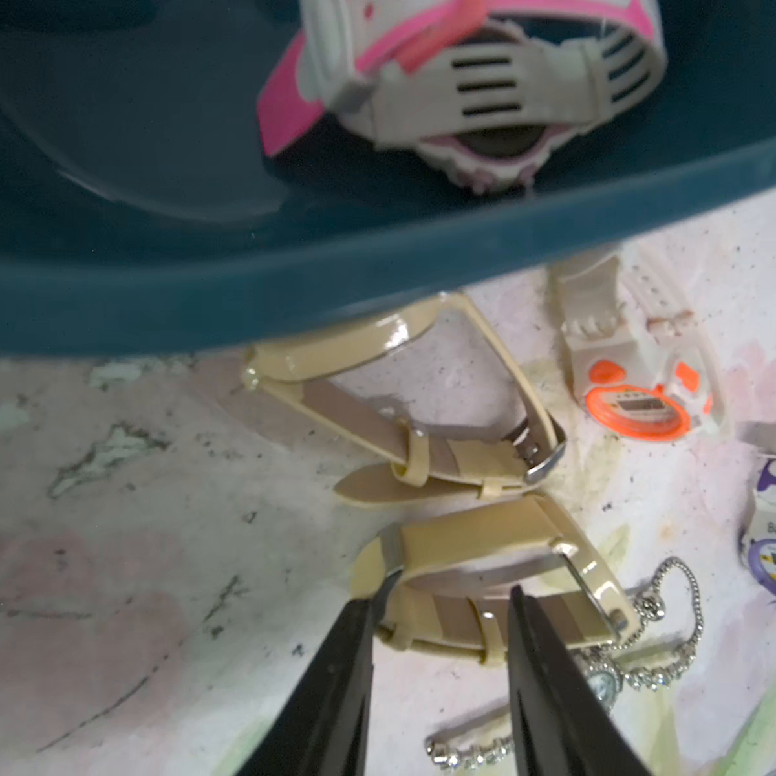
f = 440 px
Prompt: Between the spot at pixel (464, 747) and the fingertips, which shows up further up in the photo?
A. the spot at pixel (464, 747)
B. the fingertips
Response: B

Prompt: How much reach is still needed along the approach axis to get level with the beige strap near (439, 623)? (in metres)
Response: 0.008 m

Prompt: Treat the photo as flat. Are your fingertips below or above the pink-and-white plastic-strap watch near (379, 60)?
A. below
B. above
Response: A

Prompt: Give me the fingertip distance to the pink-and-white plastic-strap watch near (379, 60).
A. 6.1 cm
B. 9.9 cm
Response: B

